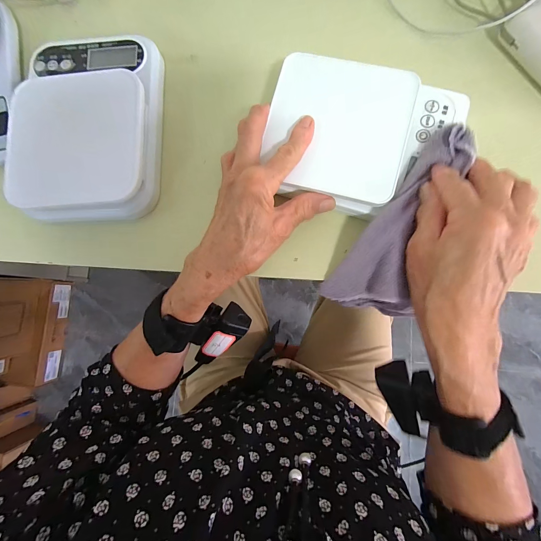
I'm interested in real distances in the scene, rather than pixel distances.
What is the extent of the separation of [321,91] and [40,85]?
0.269 meters

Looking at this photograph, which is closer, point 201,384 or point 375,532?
point 375,532

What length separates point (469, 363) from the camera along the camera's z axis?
0.655ft

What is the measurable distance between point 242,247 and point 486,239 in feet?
0.544

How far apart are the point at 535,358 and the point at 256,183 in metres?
1.152

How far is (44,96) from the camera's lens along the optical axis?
267mm

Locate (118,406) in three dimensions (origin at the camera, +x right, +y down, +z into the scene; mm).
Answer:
(-146, 130, 271)

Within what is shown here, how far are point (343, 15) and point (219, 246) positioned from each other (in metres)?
0.296

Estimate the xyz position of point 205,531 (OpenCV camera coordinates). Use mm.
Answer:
(-37, 150, 165)

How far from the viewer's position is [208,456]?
22.1cm

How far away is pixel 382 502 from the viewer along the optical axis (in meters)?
0.214

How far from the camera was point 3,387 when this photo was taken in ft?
3.270

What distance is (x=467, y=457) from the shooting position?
0.223 metres

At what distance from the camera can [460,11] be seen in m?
0.282

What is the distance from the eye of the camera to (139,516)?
0.179m

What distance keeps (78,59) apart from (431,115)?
36.2 cm

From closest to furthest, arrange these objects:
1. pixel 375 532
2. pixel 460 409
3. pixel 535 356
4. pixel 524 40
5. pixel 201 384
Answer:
pixel 375 532, pixel 460 409, pixel 524 40, pixel 201 384, pixel 535 356

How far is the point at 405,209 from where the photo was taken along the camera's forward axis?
23.6 centimetres

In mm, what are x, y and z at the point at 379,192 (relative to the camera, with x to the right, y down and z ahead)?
(93, -68, 238)

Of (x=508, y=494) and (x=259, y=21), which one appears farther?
(x=259, y=21)

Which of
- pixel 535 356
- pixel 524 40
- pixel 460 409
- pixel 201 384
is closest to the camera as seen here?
pixel 460 409

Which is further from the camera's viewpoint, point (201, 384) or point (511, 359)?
point (511, 359)

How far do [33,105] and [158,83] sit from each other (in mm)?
120
